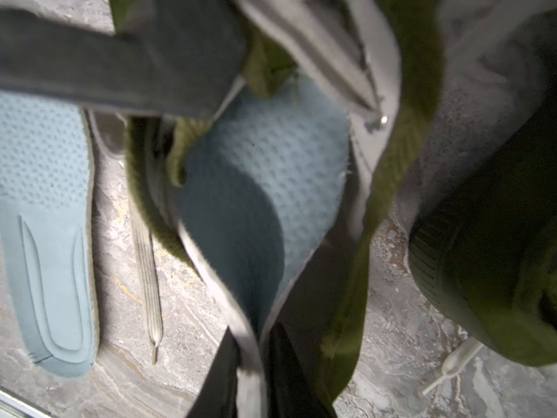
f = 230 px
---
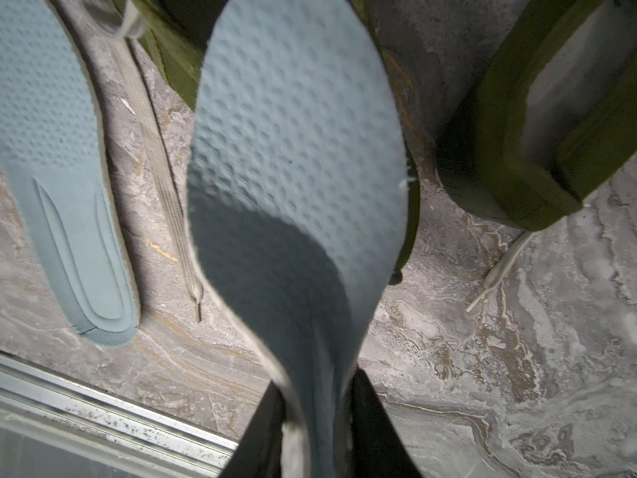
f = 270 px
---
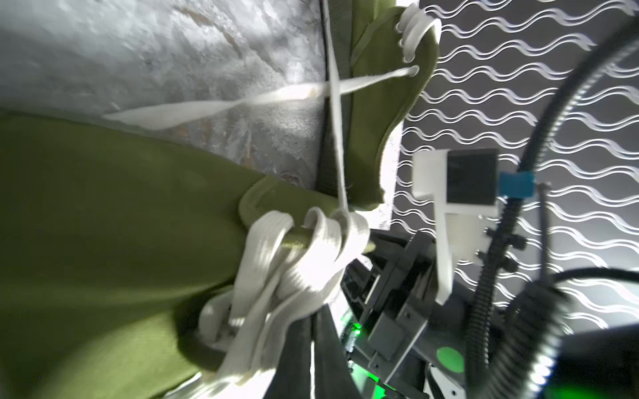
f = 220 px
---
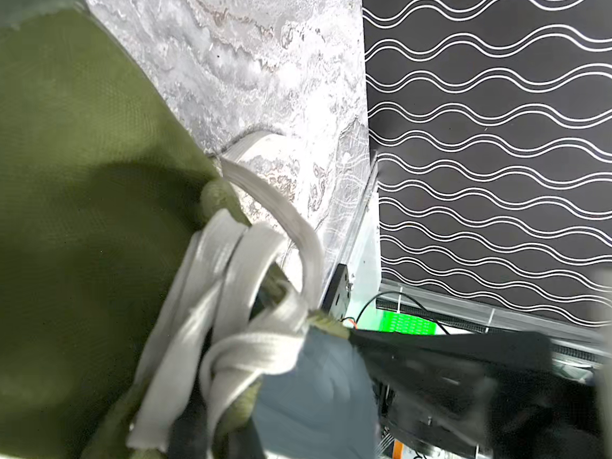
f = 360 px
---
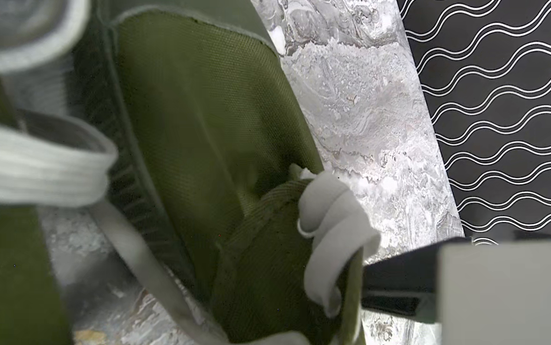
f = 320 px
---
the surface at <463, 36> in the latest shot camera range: 43.5 centimetres.
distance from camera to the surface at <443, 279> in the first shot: 12.7 centimetres.
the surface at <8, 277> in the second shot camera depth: 21.9 centimetres.
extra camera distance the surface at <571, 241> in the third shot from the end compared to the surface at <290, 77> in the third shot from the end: 29.9 centimetres.
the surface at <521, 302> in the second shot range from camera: 19.5 centimetres.
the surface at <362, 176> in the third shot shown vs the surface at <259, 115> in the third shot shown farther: The surface at <362, 176> in the third shot shown.
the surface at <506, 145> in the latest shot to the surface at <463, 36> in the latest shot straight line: 16.6 centimetres.
